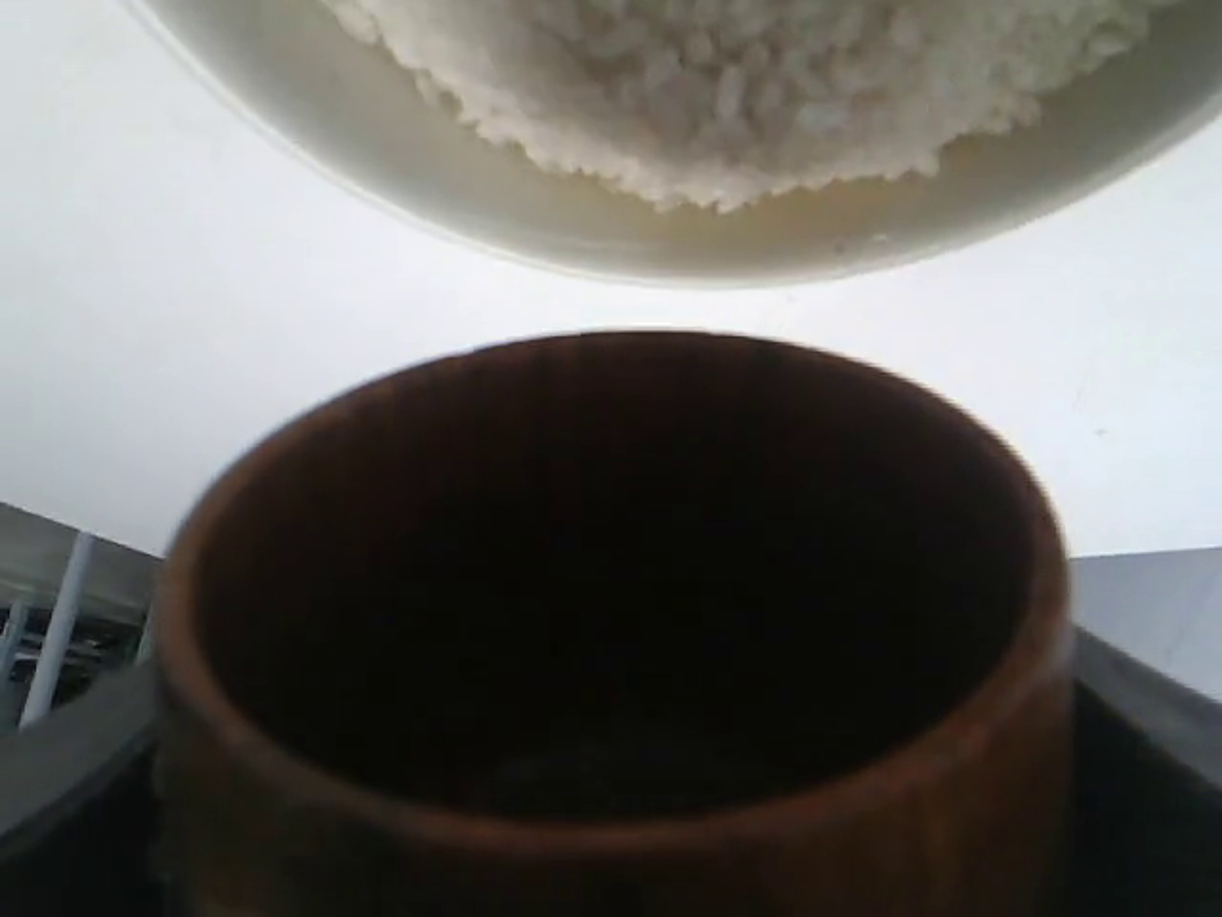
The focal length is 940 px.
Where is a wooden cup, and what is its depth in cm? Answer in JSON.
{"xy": [573, 858], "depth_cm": 5.5}
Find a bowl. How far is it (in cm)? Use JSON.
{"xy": [476, 190], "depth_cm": 13.7}
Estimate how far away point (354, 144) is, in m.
0.129
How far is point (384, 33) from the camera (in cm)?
12.8
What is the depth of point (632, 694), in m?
0.124
